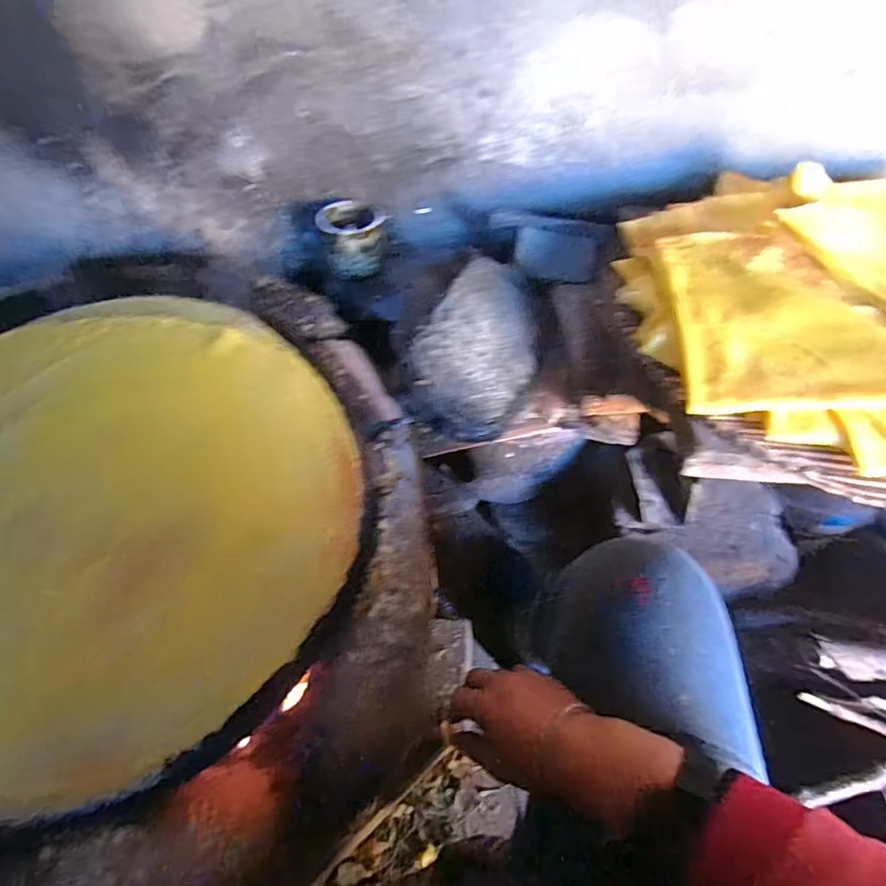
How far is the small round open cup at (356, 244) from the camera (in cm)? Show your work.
Edges: (351, 200), (351, 279)
Actual size ~ 12.2 cm
Size in the image = 279 - 200 = 79 px
Focal length ~ 550 px
Depth = focal length * actual size / size in the image = 550 * 12.2 / 79 = 84.9 cm
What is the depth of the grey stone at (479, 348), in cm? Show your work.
Edges: (472, 257), (472, 441)
Actual size ~ 23.3 cm
Size in the image = 441 - 257 = 184 px
Depth = focal length * actual size / size in the image = 550 * 23.3 / 184 = 69.6 cm
